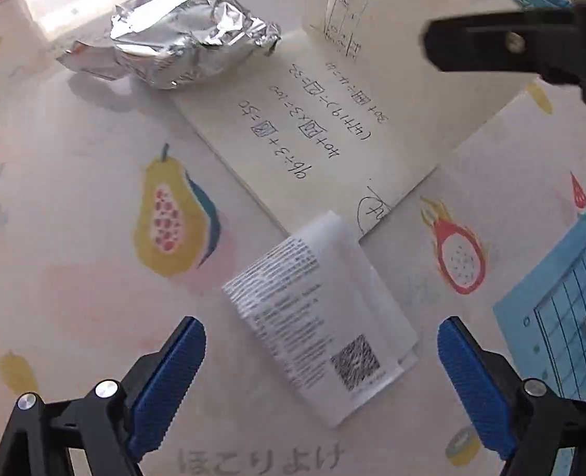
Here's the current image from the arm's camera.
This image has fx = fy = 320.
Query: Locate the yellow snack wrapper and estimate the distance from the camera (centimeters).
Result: I can't find the yellow snack wrapper in this picture.
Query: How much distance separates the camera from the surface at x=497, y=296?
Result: The camera is 15.8 cm from the surface at x=497, y=296.
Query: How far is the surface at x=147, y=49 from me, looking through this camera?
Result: About 13.6 cm.
